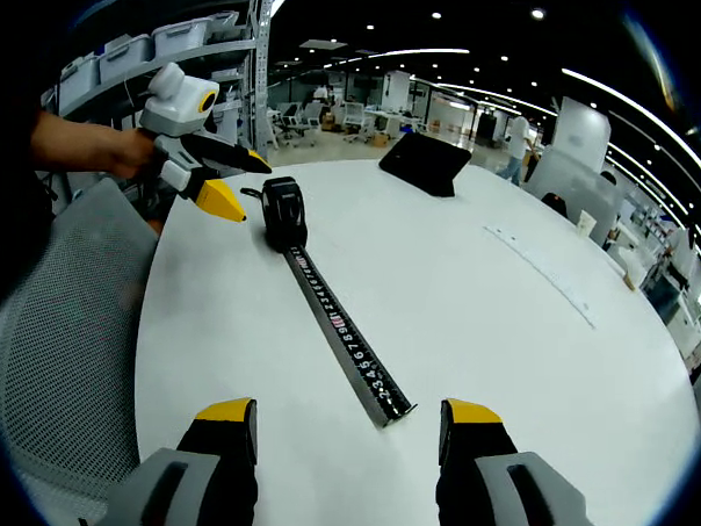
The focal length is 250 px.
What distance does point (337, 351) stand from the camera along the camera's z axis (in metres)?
0.201

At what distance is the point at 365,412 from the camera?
0.163 meters

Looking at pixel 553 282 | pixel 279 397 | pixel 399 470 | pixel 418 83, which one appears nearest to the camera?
pixel 399 470

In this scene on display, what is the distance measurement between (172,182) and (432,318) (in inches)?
11.09

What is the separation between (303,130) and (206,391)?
16.297 ft

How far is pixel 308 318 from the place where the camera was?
231mm

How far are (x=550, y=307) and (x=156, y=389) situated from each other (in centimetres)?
48.8

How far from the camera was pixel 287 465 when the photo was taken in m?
0.124

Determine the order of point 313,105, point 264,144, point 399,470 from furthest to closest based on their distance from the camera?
point 313,105 > point 264,144 > point 399,470

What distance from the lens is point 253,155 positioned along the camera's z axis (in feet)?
0.951

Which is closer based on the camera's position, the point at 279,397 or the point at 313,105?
the point at 279,397

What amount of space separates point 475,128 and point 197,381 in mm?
6264

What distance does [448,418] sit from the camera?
79 millimetres

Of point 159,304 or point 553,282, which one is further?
point 553,282

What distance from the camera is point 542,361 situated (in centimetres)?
20.0

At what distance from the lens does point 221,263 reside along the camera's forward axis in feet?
0.946

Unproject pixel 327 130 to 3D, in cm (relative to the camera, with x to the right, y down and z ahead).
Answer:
(-47.1, -282.0, 467.7)

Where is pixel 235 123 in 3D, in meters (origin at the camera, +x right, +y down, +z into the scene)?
(-0.562, -0.697, 0.975)

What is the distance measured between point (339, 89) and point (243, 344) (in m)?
6.090

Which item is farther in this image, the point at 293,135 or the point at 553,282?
the point at 293,135

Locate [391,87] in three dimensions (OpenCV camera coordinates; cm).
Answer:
(95.2, -409.9, 460.9)

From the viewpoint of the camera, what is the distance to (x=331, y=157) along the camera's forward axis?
330.3 cm

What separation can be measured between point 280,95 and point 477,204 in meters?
5.804
